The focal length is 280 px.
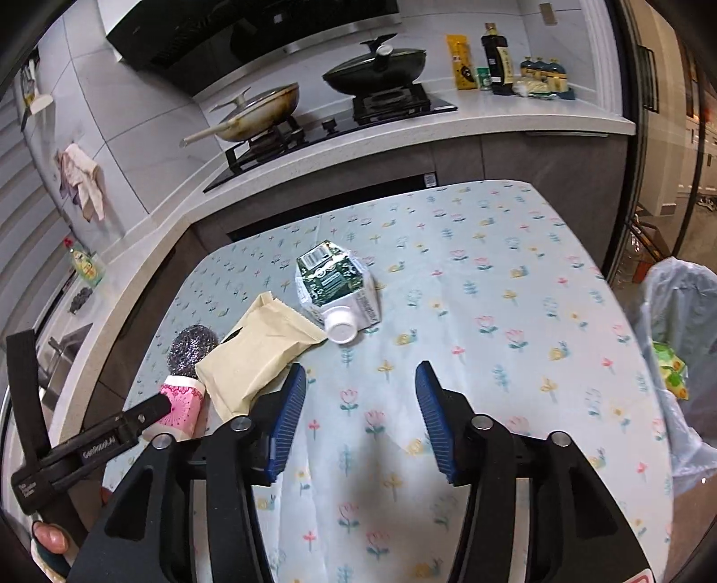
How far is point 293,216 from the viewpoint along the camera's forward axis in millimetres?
686

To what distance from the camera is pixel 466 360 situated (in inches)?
8.35

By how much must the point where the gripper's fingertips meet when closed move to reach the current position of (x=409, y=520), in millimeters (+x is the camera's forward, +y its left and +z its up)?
(14, -32, -112)

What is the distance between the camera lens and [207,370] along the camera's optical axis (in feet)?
0.862

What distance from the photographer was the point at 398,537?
13.6 cm

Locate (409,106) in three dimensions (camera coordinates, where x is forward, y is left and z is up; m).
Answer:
(0.622, -0.136, 0.538)

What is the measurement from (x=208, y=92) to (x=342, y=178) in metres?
0.848

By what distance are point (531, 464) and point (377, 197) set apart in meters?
0.653

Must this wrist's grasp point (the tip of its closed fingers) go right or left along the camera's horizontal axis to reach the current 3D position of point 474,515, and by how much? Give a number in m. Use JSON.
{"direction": "right", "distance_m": 0.024}

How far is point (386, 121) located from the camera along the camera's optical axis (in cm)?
57.2

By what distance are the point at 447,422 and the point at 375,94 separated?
899 mm

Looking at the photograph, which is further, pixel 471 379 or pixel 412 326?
pixel 412 326

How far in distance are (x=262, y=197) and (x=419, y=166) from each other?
391 millimetres

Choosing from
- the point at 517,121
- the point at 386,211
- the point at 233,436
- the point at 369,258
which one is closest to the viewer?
the point at 233,436

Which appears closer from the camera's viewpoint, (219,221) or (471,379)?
(471,379)

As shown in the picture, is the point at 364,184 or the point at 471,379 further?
the point at 364,184

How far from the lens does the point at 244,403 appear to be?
0.231m

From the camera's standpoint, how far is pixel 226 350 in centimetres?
26.2

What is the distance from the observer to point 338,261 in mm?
312

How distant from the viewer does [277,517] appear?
0.166 m

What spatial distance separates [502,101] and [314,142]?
0.539 metres

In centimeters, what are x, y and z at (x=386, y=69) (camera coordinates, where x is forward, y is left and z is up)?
(52.5, -6.6, 59.6)

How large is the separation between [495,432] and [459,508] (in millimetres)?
124

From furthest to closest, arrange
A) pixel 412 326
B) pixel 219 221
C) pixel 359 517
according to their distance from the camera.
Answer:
pixel 219 221
pixel 412 326
pixel 359 517

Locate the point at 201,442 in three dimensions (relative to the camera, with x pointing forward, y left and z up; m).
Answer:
(0.071, 0.051, -0.045)

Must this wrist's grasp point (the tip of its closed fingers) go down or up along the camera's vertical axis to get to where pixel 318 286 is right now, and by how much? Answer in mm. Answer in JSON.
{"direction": "up", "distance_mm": 53}

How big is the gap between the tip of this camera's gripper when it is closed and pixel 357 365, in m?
0.117
